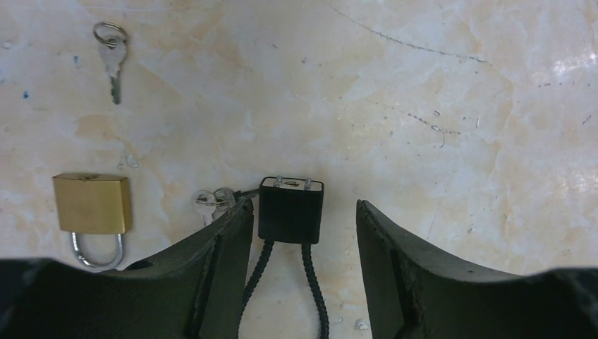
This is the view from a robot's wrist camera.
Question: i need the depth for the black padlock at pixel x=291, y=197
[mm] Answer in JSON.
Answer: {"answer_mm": 157}

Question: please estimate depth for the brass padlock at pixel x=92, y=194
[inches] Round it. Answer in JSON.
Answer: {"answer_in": 6}

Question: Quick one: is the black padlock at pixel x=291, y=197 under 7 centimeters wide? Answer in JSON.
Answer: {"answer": true}

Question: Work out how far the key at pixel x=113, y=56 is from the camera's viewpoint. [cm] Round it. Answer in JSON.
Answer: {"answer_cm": 16}

